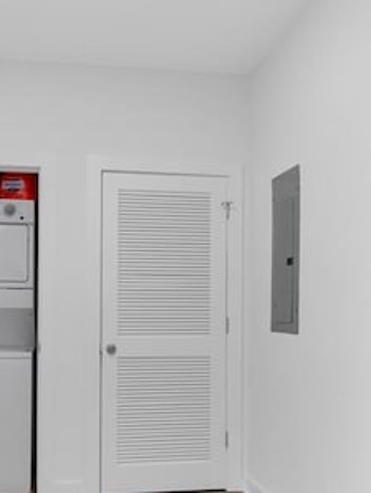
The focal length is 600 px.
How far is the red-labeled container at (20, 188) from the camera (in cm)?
398.6
